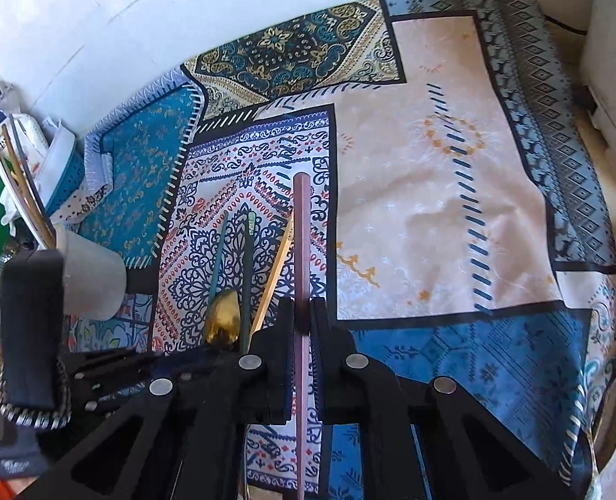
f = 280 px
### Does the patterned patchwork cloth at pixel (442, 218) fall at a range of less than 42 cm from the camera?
yes

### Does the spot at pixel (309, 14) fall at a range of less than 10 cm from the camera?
no

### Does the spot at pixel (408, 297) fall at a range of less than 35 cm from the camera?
yes

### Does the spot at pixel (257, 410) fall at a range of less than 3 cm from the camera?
no

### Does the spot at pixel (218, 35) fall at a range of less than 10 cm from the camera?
no

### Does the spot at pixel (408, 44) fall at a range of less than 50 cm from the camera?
yes

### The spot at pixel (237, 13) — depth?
21.8 cm

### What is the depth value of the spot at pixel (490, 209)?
17.1 cm

